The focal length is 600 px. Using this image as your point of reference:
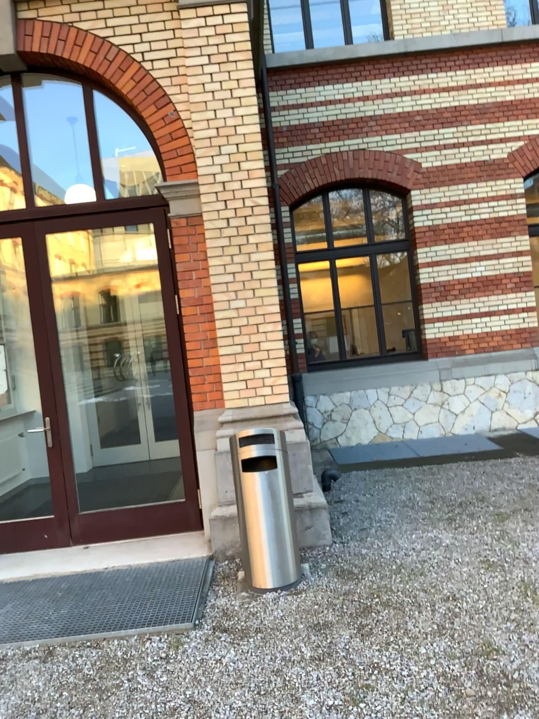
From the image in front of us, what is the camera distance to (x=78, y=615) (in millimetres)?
3654

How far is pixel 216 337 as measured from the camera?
4.71 metres

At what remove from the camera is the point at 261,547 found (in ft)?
12.5

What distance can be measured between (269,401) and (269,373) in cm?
22

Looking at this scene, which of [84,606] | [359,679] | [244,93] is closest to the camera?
[359,679]

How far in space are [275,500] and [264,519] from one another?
0.48 feet

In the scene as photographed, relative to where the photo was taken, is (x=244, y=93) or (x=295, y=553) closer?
(x=295, y=553)

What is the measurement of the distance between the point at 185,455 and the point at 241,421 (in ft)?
2.27

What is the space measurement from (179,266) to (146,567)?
2.31 meters

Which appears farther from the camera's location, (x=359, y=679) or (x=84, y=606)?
(x=84, y=606)

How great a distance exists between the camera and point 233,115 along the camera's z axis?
460 cm

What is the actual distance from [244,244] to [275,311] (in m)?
0.57

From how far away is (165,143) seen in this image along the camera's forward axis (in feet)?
15.7

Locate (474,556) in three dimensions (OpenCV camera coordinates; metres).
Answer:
(1.35, 1.34, 3.94)

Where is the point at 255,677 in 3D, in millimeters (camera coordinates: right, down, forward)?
(-61, 1554, 2867)

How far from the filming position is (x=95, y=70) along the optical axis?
4703 mm

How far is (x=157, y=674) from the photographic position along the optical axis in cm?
298

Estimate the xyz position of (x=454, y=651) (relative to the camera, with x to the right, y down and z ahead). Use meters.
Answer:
(0.90, 1.44, 2.88)

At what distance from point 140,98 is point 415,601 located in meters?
4.13

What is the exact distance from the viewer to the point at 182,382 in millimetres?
4926

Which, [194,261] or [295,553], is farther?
[194,261]

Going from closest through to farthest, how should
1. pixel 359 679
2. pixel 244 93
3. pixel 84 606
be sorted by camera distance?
pixel 359 679, pixel 84 606, pixel 244 93

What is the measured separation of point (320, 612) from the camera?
11.2 feet
